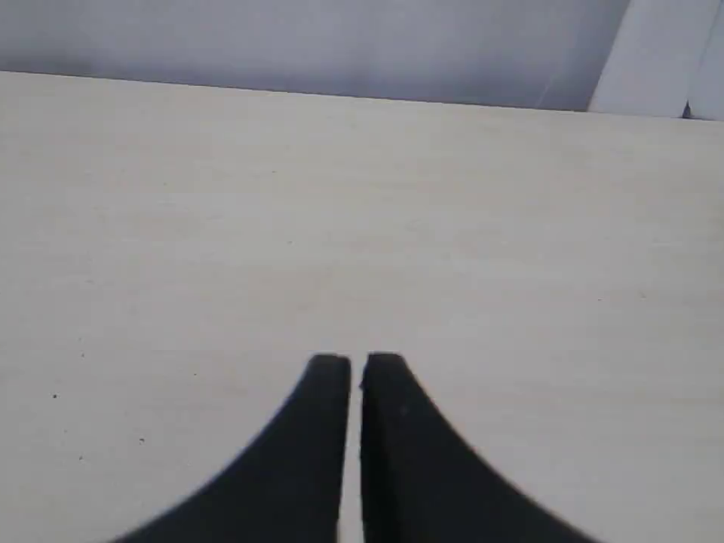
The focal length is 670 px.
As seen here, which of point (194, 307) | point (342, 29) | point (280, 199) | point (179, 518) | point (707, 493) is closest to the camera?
point (179, 518)

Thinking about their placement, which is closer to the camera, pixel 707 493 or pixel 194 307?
pixel 707 493

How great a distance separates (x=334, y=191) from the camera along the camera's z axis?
0.52 meters

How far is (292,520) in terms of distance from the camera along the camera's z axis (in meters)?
0.07

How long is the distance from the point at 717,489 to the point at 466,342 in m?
0.14

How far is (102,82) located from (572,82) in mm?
478

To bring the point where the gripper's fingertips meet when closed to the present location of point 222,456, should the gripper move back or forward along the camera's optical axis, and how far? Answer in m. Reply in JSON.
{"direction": "forward", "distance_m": 0.191}

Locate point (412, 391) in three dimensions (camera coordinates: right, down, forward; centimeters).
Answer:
(0.7, 1.8, 10.1)

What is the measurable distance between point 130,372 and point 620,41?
1.875ft

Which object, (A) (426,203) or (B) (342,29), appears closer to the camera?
(A) (426,203)

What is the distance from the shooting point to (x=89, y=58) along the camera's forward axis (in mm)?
674

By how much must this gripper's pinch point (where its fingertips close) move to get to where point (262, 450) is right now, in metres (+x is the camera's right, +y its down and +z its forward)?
(-0.011, -0.002, -0.039)

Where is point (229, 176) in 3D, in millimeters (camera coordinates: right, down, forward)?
(-104, -75, 524)

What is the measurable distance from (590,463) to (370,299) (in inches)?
6.11

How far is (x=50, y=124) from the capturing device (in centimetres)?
56.6

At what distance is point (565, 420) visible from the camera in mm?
353

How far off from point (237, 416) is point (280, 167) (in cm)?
26.5

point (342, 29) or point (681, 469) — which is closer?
point (681, 469)

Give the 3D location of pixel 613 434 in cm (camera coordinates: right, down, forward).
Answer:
(12.7, 8.2, 34.9)

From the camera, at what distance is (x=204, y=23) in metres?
0.66

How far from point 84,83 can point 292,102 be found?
20.1 cm

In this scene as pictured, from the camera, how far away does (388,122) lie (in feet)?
2.10

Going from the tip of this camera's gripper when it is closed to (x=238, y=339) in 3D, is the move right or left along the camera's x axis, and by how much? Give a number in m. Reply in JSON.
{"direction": "left", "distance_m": 0.068}

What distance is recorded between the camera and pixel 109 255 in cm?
42.7

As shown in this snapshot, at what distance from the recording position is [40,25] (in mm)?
652

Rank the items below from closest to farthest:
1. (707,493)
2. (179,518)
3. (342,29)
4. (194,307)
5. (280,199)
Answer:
1. (179,518)
2. (707,493)
3. (194,307)
4. (280,199)
5. (342,29)

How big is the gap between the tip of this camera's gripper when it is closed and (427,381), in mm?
249
